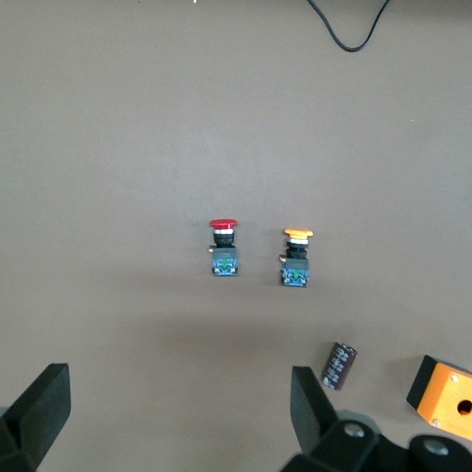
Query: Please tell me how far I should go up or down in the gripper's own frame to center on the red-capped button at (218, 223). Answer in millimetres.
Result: 36 millimetres up
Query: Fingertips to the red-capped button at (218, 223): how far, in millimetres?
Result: 373 millimetres
